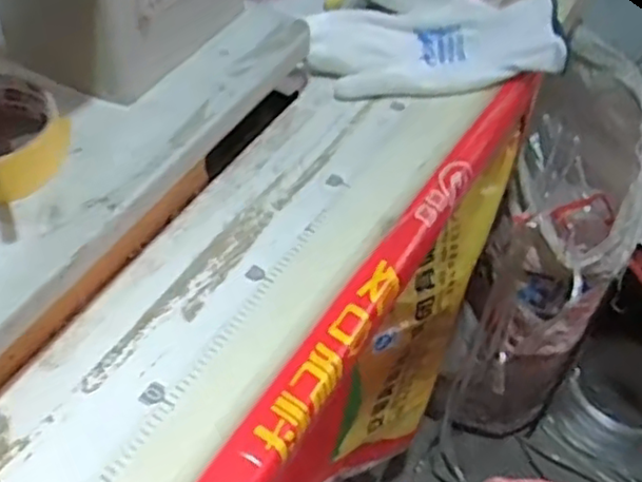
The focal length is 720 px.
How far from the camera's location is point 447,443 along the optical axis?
1.136 meters

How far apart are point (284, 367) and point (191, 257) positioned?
10.0 cm

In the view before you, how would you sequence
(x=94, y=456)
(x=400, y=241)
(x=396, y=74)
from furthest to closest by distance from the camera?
(x=396, y=74), (x=400, y=241), (x=94, y=456)

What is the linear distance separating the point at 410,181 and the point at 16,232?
263 millimetres

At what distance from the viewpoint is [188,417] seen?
0.368 meters

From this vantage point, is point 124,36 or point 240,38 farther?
point 240,38

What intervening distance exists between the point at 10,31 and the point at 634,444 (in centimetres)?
113.7

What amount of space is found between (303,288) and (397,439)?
1.886 feet

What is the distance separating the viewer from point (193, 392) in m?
0.378

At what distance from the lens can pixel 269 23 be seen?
527mm

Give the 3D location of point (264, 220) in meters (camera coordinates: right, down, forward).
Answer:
(-0.038, -0.013, 0.474)

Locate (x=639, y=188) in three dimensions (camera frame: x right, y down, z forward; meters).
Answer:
(0.299, -0.049, 0.697)

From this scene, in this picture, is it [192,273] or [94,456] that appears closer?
[94,456]

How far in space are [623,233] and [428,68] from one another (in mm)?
270

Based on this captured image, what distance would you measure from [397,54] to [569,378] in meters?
0.817

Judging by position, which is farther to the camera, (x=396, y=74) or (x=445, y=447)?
(x=445, y=447)

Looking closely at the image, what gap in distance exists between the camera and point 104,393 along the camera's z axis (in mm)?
376

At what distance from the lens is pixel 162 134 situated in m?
0.437

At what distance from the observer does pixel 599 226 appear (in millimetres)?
801

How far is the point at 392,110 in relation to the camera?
0.565m

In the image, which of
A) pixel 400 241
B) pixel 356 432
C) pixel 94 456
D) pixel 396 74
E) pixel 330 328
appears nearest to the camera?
pixel 94 456

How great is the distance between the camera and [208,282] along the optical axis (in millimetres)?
433

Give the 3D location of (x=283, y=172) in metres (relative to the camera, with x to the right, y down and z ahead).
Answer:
(-0.027, -0.048, 0.508)
